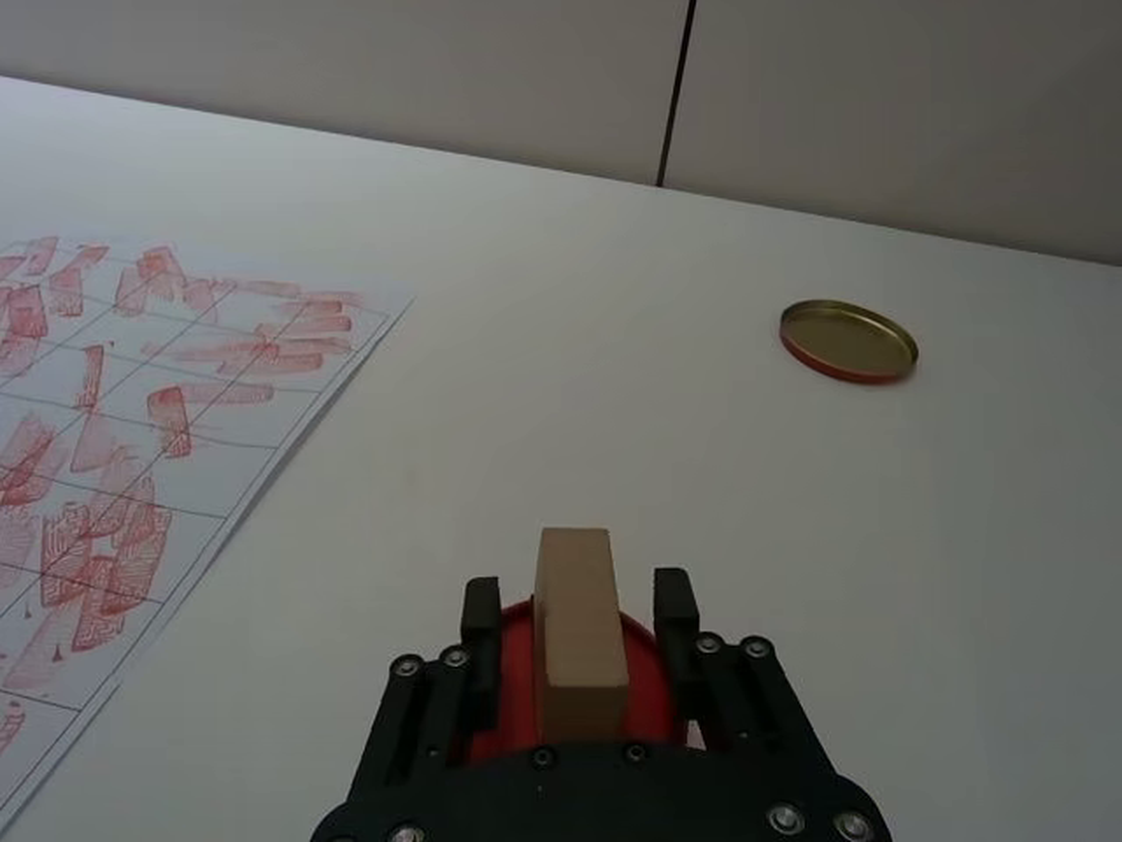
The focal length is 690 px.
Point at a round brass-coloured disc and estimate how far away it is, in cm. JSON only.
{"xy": [844, 341], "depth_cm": 33.1}
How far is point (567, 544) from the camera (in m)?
0.164
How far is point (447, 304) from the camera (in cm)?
32.9
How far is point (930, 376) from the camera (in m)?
0.320
